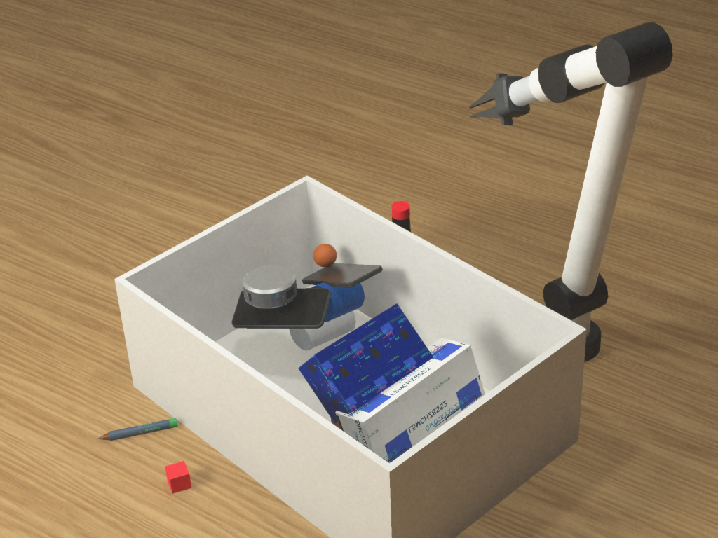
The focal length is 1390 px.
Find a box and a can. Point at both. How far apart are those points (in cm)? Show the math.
Box: pixel (365, 362), depth ≈ 198.1 cm
Can: pixel (269, 286), depth ≈ 218.2 cm
Offset in the image plane ≈ 18.3 cm
Depth offset = 218.2 - 198.1 = 20.1 cm
Straight-line distance = sqrt(offset in the image plane^2 + depth offset^2) = sqrt(18.3^2 + 20.1^2) = 27.2 cm
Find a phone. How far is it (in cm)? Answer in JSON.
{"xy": [287, 315], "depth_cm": 220.7}
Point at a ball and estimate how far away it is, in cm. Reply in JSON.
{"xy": [324, 255], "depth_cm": 230.9}
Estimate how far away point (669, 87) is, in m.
2.990
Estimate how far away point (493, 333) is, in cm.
215.2
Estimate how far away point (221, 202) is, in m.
2.702
